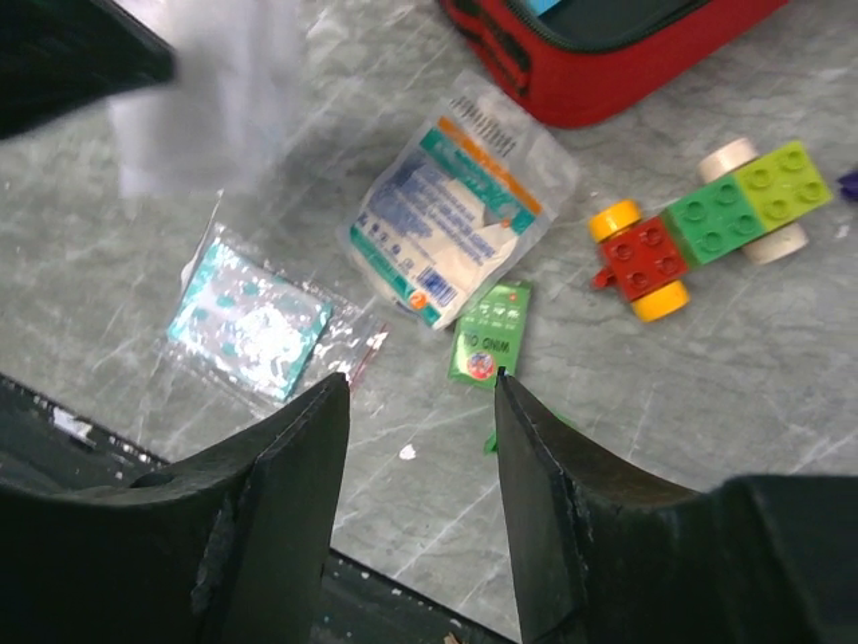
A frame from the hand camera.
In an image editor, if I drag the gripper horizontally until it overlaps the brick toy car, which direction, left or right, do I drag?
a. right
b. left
a
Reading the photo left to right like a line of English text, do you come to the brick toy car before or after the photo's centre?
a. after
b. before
a
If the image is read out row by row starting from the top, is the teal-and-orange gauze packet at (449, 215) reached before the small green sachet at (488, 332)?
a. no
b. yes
b
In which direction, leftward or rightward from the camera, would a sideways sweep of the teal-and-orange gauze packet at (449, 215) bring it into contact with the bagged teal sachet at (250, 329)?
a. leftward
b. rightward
a
